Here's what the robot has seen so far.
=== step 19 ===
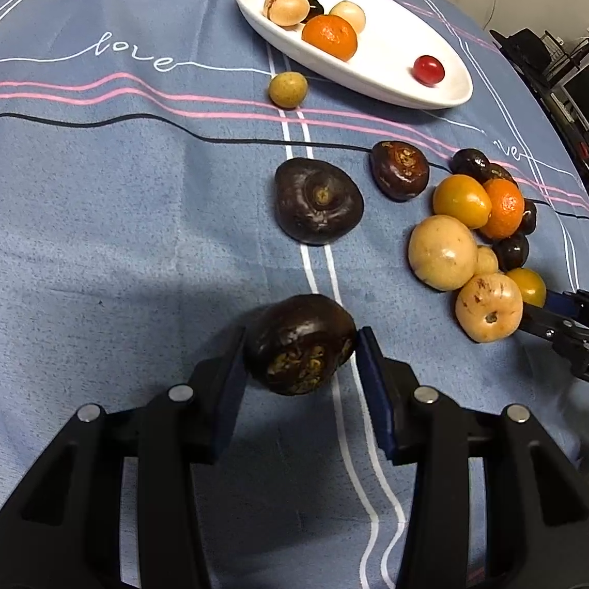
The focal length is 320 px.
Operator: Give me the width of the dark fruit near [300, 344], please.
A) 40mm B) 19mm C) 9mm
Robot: A
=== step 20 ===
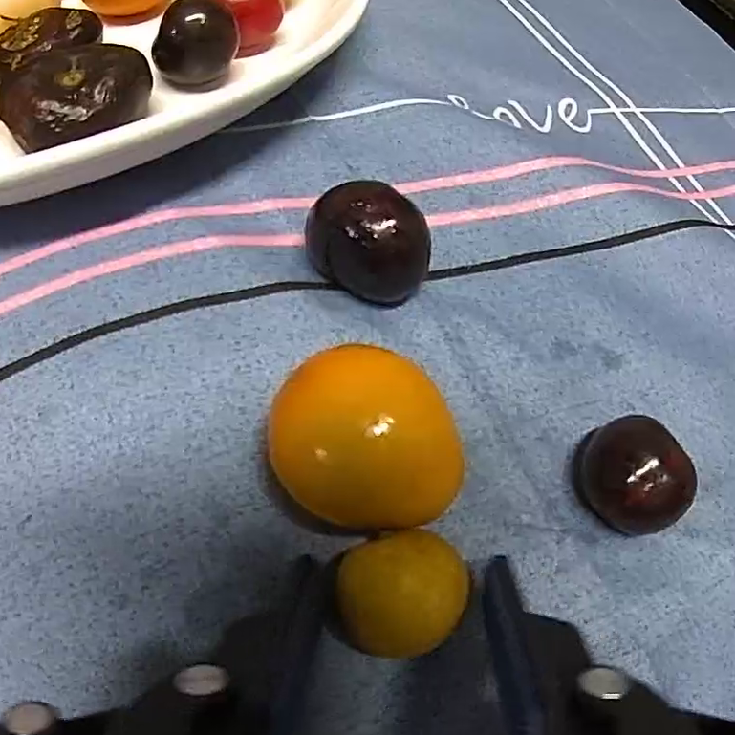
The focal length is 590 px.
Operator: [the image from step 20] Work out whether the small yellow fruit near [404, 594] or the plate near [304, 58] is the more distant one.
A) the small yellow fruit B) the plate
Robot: B
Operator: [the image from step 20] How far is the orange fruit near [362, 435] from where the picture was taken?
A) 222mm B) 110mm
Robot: B
